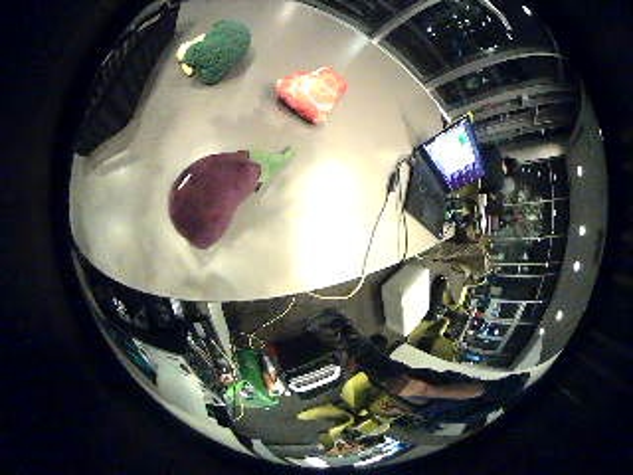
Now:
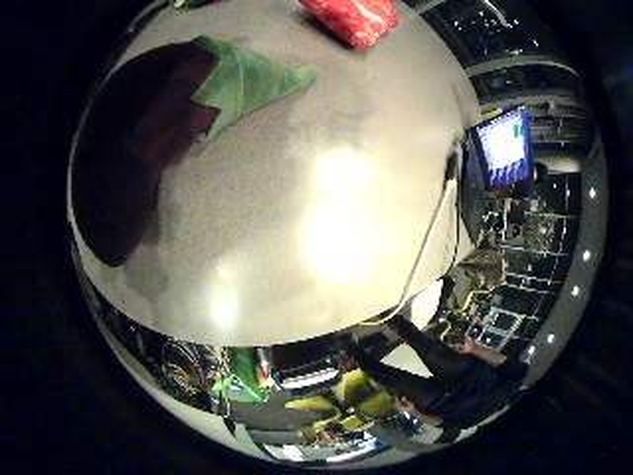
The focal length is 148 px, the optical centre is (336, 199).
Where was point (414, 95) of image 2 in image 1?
[359, 141]
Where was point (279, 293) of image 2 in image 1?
[286, 259]
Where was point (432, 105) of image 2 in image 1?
[375, 142]
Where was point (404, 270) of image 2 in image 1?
[359, 252]
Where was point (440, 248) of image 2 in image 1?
[391, 240]
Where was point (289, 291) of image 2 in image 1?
[290, 258]
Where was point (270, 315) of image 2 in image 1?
[281, 272]
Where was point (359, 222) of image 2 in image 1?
[323, 222]
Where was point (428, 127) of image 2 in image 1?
[370, 160]
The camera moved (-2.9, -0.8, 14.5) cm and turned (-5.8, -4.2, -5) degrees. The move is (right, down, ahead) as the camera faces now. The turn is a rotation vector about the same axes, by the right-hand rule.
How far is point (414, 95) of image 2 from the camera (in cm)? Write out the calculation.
Same point in image 1: (359, 141)
Lens distortion: too large to triangulate
Depth by eye ≈ 18.8 cm
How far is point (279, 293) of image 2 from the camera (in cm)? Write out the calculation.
Same point in image 1: (286, 259)
Lens distortion: too large to triangulate
Depth by eye ≈ 10.6 cm
